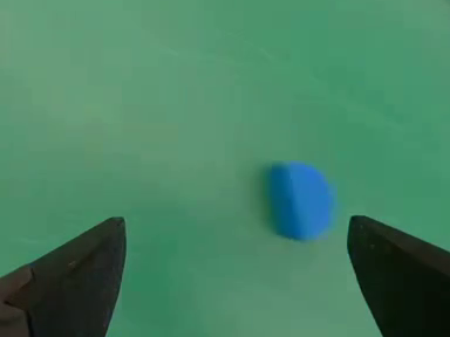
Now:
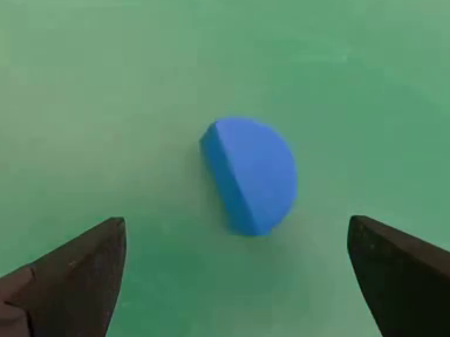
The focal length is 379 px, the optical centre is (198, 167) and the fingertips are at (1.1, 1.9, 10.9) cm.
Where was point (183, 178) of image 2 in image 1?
[245, 197]
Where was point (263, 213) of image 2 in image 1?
[309, 227]
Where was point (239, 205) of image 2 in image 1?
[292, 220]
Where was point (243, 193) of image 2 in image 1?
[297, 214]
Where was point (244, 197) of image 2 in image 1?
[298, 216]
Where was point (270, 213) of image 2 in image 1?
[313, 228]
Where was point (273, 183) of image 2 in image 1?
[318, 206]
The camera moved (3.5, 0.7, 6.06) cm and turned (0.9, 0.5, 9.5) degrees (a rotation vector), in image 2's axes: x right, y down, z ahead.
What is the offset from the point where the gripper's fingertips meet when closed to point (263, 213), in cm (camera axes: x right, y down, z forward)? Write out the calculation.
In image 1: (309, 227)
Lens distortion: small
Corrected for the turn = (309, 227) rotated by (-0.9, -0.5, -9.5) degrees = (315, 214)
Disparity in x = 315 - 263 = 52 px
Pixels from centre = 315 - 198 = 117 px
Depth = (focal length * move right - pixels from centre * move ahead) / disparity = (379 * 3.5 - 117 * 6.06) / 52 = (1326.5 - 709.02) / 52 = 617.48 / 52 = 11.9 cm
Right of the camera = (x - centre x) * depth / focal length = (263 - 198) * 11.9 / 379 = 2.0 cm
Down from the camera = (y - centre y) * depth / focal length = (213 - 167) * 11.9 / 379 = 1.4 cm
Offset = (right, down, depth) - fingertips = (2.0, 1.4, 11.9) - (1.1, 1.9, 10.9) = (0.9, -0.5, 1.0) cm
Between the fingers? maybe
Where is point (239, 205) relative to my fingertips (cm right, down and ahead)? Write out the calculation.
In image 1: (292, 220)
Lens distortion: small
Corrected for the turn = (292, 220) rotated by (-0.9, -0.5, -9.5) degrees = (297, 210)
Disparity in x = 297 - 239 = 58 px
Pixels from centre = 297 - 198 = 99 px
Depth = (focal length * move right - pixels from centre * move ahead) / disparity = (379 * 3.5 - 99 * 6.06) / 58 = (1326.5 - 599.94) / 58 = 726.56 / 58 = 12.5 cm
Right of the camera = (x - centre x) * depth / focal length = (239 - 198) * 12.5 / 379 = 1.4 cm
Down from the camera = (y - centre y) * depth / focal length = (205 - 167) * 12.5 / 379 = 1.3 cm
Offset = (right, down, depth) - fingertips = (1.4, 1.3, 12.5) - (1.1, 1.9, 10.9) = (0.3, -0.6, 1.6) cm
Between the fingers? no
